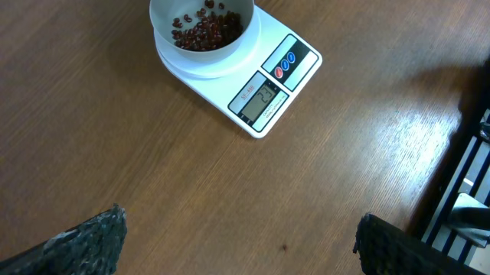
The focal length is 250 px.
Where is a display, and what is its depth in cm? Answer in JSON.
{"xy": [264, 95], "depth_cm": 33.3}
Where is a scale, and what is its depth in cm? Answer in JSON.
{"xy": [250, 83], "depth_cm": 33.3}
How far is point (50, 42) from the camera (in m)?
0.366
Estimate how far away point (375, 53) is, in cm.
37.0
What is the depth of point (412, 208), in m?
0.324
